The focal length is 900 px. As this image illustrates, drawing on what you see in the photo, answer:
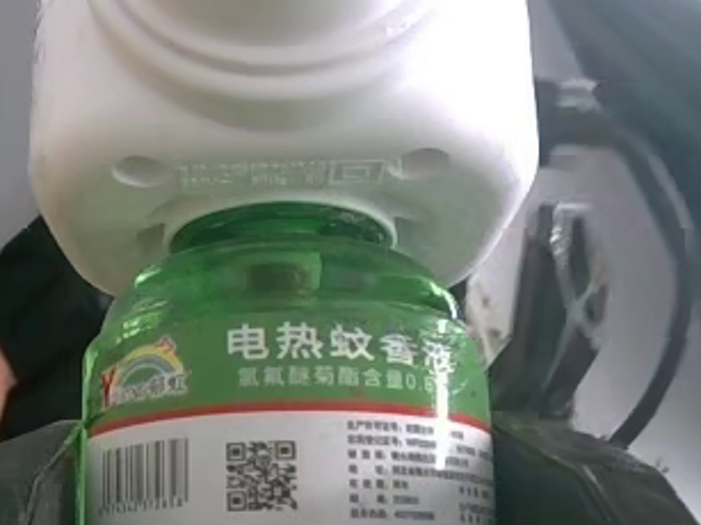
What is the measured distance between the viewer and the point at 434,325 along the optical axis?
90 millimetres

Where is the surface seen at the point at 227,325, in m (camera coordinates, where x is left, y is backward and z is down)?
(0.011, -0.083, 0.006)

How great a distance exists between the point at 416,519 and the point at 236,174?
0.119 feet

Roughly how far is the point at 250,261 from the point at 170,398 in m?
0.015

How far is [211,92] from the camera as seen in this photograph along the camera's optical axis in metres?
0.081

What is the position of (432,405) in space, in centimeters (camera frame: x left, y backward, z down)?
(-0.7, -8.6, 1.3)

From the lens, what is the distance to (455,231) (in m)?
0.101

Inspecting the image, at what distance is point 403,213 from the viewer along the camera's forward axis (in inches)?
3.82

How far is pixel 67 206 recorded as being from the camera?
0.092 metres

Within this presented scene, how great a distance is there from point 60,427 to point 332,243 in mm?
33

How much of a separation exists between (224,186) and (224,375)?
20 mm

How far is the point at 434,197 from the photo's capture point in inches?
3.72

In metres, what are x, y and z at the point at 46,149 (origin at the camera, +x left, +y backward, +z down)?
(0.030, -0.088, -0.011)

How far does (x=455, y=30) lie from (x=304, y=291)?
0.088 feet

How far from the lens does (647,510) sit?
74 millimetres

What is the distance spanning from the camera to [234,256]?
0.286 ft

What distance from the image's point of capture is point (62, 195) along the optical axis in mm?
91

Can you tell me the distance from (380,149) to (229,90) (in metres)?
0.015
